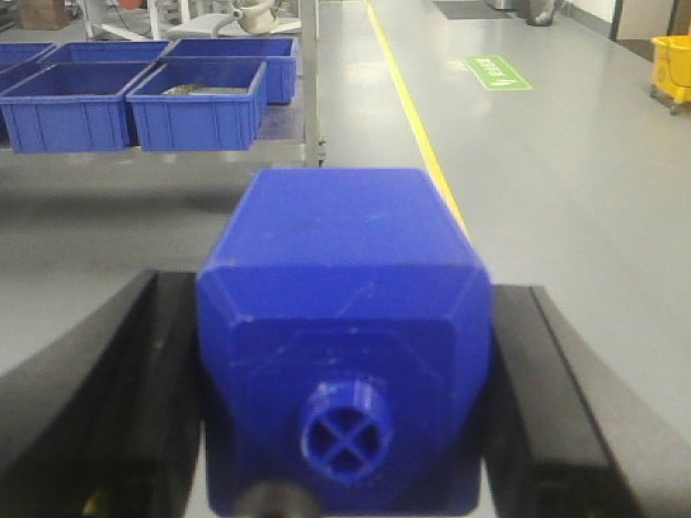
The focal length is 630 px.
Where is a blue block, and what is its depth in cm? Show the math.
Location: (342, 225)
Edge pixels: (200, 340), (490, 340)
Size in pixels = 490 - 200 = 290 px
Real size ≈ 4.2 cm
Distance = focal length * real size / size in pixels = 630 * 4.2 / 290 = 9.1 cm
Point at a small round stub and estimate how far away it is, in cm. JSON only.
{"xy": [344, 438], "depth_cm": 8.4}
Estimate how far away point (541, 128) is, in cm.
306.8
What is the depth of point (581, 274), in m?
1.985
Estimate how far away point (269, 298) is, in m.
0.086
